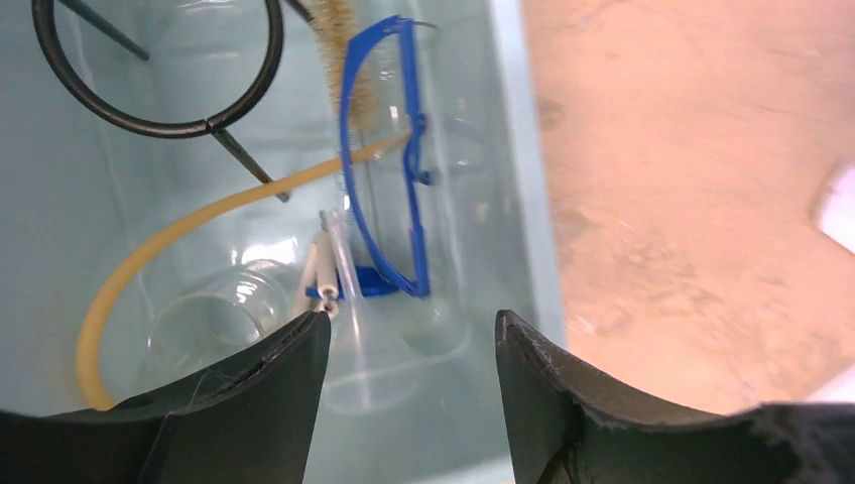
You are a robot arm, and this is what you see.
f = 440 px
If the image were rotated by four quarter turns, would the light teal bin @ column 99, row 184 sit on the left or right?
left

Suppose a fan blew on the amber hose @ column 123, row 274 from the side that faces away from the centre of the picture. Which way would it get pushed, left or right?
right

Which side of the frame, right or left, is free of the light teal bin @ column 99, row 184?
right

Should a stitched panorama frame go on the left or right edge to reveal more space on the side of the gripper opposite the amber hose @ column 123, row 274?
right

